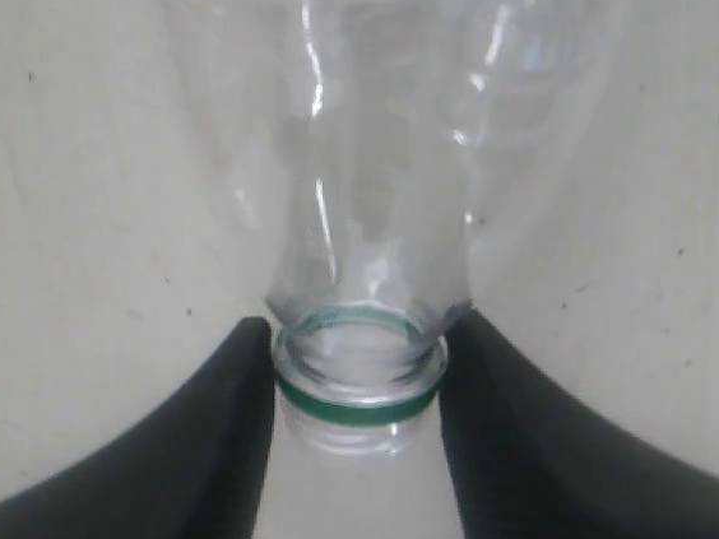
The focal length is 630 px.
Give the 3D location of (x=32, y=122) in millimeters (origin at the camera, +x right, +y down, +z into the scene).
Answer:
(-69, -31, 131)

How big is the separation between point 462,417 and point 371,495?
51mm

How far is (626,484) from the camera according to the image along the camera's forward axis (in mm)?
68

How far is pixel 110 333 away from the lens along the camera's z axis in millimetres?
148

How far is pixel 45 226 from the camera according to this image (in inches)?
5.50

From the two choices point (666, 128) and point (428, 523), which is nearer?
point (666, 128)

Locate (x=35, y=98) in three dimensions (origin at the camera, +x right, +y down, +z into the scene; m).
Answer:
(-0.067, -0.035, 0.129)

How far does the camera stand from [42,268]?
0.144 metres

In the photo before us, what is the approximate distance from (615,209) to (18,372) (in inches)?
5.62

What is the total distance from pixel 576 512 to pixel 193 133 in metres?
0.100

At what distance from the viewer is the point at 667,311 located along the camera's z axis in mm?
123

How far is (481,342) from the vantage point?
0.357 ft

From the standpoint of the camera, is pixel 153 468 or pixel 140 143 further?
pixel 140 143

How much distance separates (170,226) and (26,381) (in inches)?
2.36

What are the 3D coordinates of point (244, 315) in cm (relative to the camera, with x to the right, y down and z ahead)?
(-2.6, 1.0, 14.3)

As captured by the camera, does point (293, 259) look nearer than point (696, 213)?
No

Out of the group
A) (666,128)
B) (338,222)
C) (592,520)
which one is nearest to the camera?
(592,520)

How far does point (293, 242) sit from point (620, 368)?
0.072 meters

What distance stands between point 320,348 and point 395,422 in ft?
0.062

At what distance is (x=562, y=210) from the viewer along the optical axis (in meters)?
0.122

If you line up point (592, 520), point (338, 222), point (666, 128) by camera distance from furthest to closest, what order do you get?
point (338, 222), point (666, 128), point (592, 520)

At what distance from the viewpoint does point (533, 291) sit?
12.9 centimetres

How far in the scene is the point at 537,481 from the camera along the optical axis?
0.075 meters
